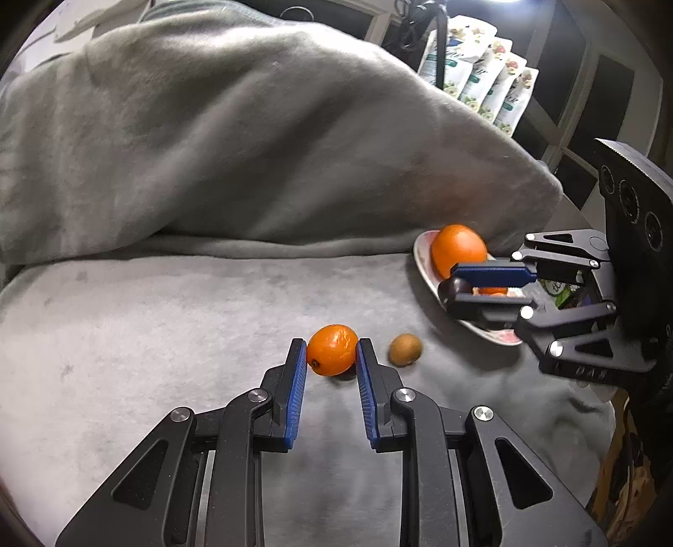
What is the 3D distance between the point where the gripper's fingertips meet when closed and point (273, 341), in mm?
63

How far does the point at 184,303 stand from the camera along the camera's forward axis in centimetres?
17.3

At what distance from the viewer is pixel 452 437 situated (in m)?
0.063

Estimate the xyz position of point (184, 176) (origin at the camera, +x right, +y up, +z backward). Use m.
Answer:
(-0.105, 0.073, -0.152)

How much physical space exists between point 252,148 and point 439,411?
0.188 meters

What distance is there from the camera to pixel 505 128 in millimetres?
399

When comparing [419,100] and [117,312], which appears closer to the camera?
[117,312]

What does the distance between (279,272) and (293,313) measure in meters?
0.046

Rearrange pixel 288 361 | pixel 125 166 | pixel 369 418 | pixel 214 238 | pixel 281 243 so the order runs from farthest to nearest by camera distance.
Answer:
pixel 281 243
pixel 214 238
pixel 125 166
pixel 288 361
pixel 369 418

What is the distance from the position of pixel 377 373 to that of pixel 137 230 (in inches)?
8.10

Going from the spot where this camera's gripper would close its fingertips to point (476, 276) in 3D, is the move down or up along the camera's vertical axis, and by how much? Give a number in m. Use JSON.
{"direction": "up", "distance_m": 0.037}

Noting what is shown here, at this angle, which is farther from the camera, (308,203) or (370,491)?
(308,203)

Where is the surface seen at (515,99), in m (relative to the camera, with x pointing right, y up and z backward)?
(0.401, 0.392, -0.349)

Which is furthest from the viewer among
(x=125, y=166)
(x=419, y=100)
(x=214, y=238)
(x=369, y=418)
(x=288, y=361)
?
(x=214, y=238)

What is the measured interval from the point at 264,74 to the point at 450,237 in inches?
9.36

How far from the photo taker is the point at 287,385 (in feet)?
0.281

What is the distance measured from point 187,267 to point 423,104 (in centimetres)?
24.8

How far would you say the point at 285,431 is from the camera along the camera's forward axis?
0.068m

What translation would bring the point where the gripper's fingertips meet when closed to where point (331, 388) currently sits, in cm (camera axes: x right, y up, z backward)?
(0.0, -4.0, -3.5)

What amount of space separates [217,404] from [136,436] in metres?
0.059

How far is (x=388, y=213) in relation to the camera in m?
0.262

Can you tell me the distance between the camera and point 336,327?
12.8cm

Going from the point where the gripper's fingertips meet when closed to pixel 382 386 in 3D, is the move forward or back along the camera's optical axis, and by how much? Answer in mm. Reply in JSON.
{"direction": "back", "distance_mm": 45}

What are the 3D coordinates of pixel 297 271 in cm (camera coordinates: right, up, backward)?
(-3.1, 0.7, -23.4)

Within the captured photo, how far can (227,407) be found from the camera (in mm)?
71

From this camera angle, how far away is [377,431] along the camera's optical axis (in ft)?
0.227
